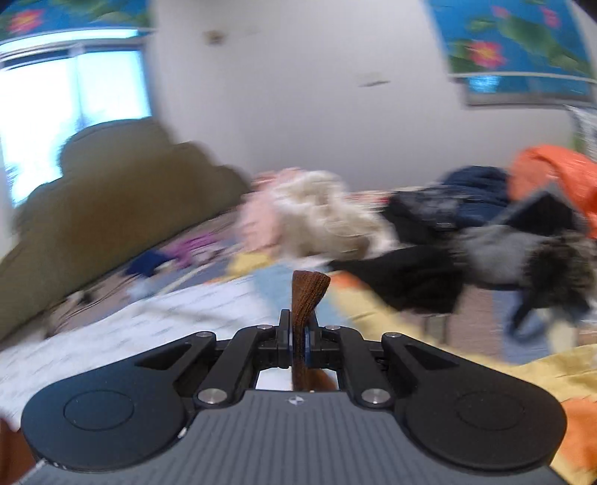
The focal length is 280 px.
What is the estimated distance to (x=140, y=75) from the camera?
4.556ft

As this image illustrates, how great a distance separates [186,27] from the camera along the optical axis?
156.7cm

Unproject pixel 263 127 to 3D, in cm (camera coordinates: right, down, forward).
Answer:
(-24.7, -96.0, 201.1)

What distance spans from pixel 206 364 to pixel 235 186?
2085 mm

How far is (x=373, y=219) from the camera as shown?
0.68 meters

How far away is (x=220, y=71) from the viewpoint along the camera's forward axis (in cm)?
191.5

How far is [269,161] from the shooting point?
2114 mm

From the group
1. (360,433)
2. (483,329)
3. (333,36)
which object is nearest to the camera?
(360,433)

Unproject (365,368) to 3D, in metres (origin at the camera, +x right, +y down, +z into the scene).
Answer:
(0.019, 0.032, 0.068)

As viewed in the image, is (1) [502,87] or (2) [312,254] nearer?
(2) [312,254]

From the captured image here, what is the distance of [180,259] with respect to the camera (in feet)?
3.40

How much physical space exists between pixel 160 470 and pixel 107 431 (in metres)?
0.02

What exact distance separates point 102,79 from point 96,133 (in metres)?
0.45

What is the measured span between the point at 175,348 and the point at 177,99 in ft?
6.61

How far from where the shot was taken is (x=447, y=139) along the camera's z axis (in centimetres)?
148.6

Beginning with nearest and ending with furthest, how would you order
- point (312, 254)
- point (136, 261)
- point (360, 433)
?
point (360, 433) → point (312, 254) → point (136, 261)

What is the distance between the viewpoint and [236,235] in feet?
4.16

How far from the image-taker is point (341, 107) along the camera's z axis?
171.3 cm

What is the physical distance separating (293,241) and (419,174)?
51.87 inches

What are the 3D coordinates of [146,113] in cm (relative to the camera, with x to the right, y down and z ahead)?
(-97.6, -89.3, 147.5)

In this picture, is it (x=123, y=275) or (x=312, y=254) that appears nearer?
(x=312, y=254)

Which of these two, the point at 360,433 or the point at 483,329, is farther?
the point at 483,329

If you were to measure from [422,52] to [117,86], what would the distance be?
1.96 meters
